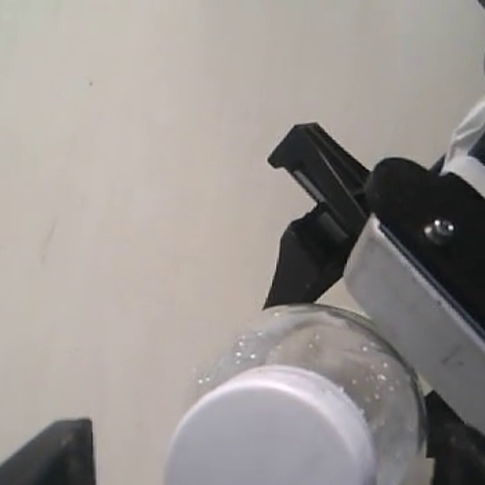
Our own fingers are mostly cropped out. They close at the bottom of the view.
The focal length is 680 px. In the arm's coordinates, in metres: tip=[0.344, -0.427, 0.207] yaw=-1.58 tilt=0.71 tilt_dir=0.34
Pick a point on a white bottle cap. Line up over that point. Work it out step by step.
White bottle cap: pixel (267, 482)
Where the gripper would land: (288, 475)
Error right in the picture ≈ -0.005 m
Error up in the picture ≈ -0.001 m
Picture right, in the arm's axes = (cos(yaw), sin(yaw)) = (cos(-1.58), sin(-1.58)) = (-0.009, -1.000)
Picture up, in the arm's axes = (-sin(yaw), cos(yaw)) = (1.000, -0.009)
Move = error right × picture right + error up × picture up = -0.005 × (-0.009, -1.000) + (-0.001) × (1.000, -0.009) = (-0.001, 0.005) m
Goal = tip + move = (0.344, -0.427) + (-0.001, 0.005) = (0.343, -0.422) m
Length of the move = √((-0.001)² + 0.005²) = 0.005 m
Lined up before moving (within 0.02 m)? 0.005 < 0.02, so yes
